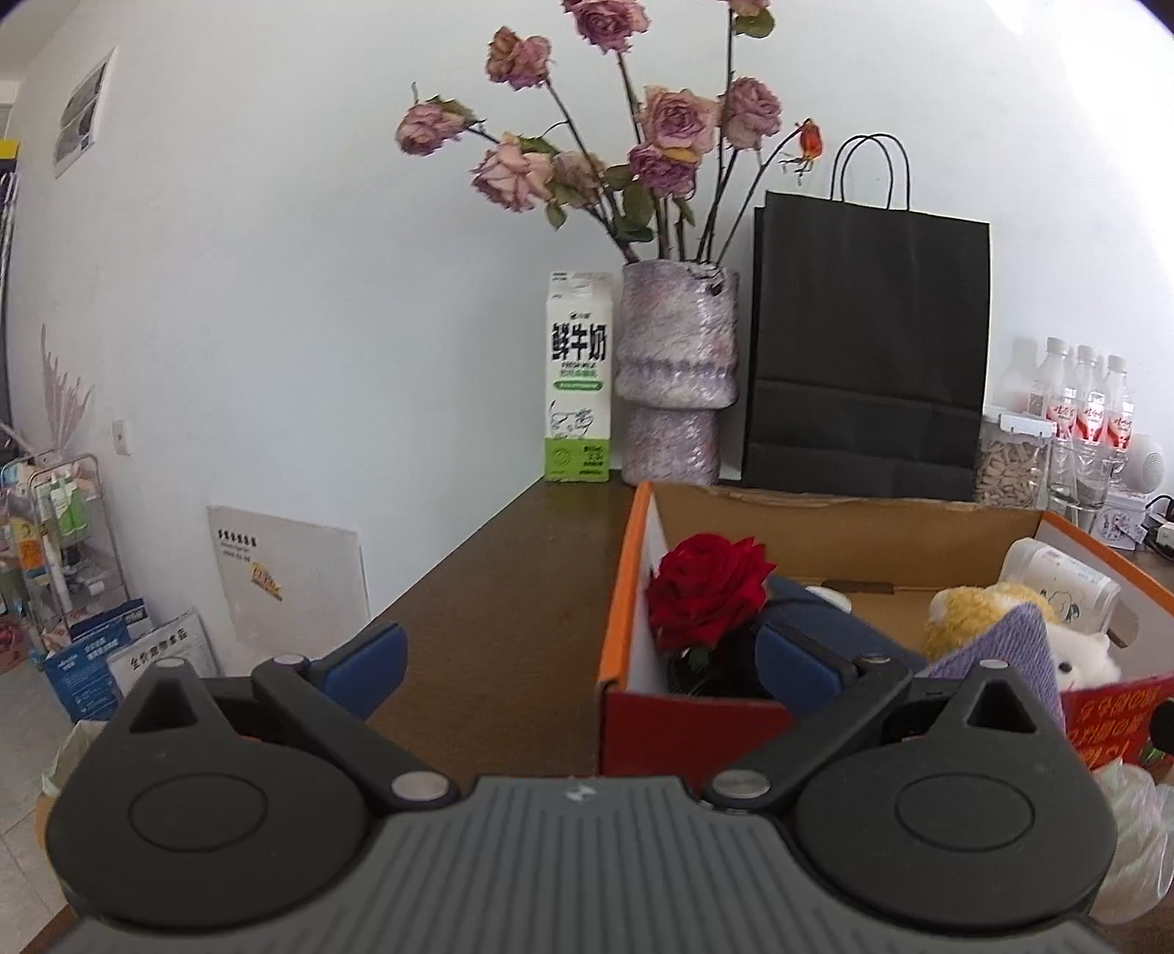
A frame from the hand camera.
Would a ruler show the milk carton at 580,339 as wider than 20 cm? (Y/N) N
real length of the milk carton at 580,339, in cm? About 23.2 cm
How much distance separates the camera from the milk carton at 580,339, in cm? About 57.4 cm
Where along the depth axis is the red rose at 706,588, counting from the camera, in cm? About 22.1 cm
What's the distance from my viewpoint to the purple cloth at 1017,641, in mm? About 113 mm
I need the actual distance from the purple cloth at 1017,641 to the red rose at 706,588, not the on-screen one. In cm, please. About 12.8 cm
